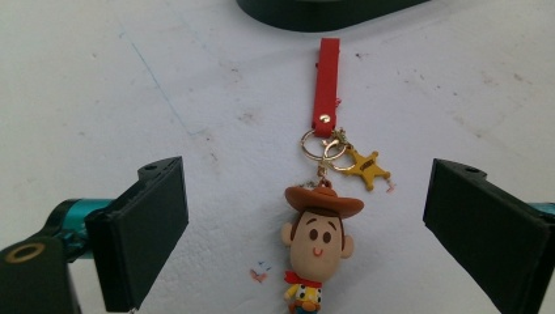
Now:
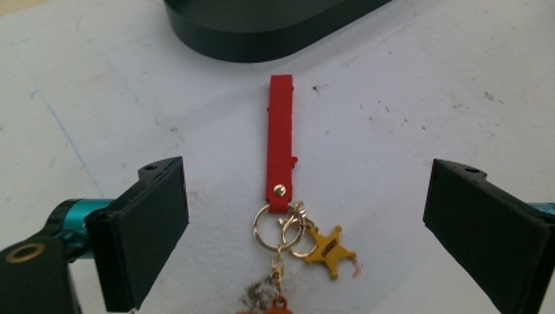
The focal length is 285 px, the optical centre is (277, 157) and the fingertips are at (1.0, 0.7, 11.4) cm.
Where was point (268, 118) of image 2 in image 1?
[316, 70]
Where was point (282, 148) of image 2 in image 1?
[328, 90]
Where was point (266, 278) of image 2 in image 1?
[309, 182]
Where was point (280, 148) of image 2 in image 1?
[327, 90]
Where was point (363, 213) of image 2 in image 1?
[397, 147]
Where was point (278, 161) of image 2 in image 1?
[324, 99]
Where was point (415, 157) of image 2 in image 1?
[447, 113]
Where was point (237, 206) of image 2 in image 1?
[286, 128]
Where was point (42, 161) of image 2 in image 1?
[125, 80]
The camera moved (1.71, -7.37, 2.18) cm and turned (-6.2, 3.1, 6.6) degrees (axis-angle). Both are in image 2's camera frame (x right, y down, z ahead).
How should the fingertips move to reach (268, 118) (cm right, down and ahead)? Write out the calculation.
In image 1: (316, 70)
Lens distortion: small
With the camera's turn undone = (316, 70) rotated by (6.2, -3.1, -6.6) degrees = (289, 32)
Shift in y = 32 − 118 = -86 px
Pixels from centre = 32 − 157 = -125 px
Depth = (focal length × move down − pixels from centre × move ahead) ÷ shift = (285 × (-7.37) − (-125) × 2.18) ÷ (-86) = (-2100.45 − (-272.5)) ÷ (-86) = -1827.95 ÷ (-86) = 21.3 cm
Right of the camera = (x − centre x) × depth ÷ focal length = (268 − 277) × 21.3 ÷ 285 = -0.7 cm
Down from the camera = (y − centre y) × depth ÷ focal length = (118 − 157) × 21.3 ÷ 285 = -2.9 cm
From the fingertips = (right, down, depth) − fingertips = (-0.7, -2.9, 21.3) − (1.0, 0.7, 11.4) = (-1.7, -3.6, 9.9) cm
Is that point where the fingertips would close? no
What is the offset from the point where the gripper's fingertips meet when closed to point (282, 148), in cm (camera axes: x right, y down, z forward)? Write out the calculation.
In image 1: (328, 90)
Lens distortion: small
With the camera's turn undone = (328, 90) rotated by (6.2, -3.1, -6.6) degrees = (304, 52)
Shift in y = 52 − 148 = -96 px
Pixels from centre = 52 − 157 = -105 px
Depth = (focal length × move down − pixels from centre × move ahead) ÷ shift = (285 × (-7.37) − (-105) × 2.18) ÷ (-96) = (-2100.45 − (-228.9)) ÷ (-96) = -1871.55 ÷ (-96) = 19.5 cm
Right of the camera = (x − centre x) × depth ÷ focal length = (282 − 277) × 19.5 ÷ 285 = 0.3 cm
Down from the camera = (y − centre y) × depth ÷ focal length = (148 − 157) × 19.5 ÷ 285 = -0.6 cm
From the fingertips = (right, down, depth) − fingertips = (0.3, -0.6, 19.5) − (1.0, 0.7, 11.4) = (-0.7, -1.3, 8.1) cm
Is that point where the fingertips would close? no
